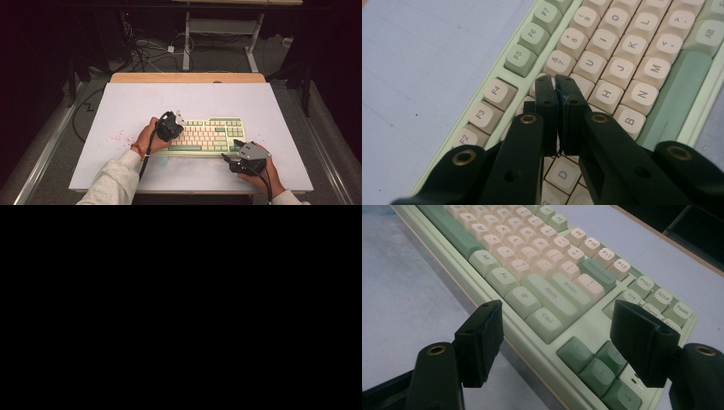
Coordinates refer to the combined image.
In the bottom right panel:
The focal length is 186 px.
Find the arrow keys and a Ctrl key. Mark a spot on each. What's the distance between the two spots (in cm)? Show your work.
Arrow keys: at (594, 361), depth ≈ 11.7 cm
Ctrl key: at (547, 322), depth ≈ 12.5 cm
Difference in the image plane ≈ 3.8 cm
Depth difference = 12.5 - 11.7 = 0.8 cm
Total distance = √(difference in the image plane² + depth difference²) = √(3.8² + 0.8²) = 3.9 cm
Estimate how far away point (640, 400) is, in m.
0.110
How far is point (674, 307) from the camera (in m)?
0.159
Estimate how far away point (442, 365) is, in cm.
6.0
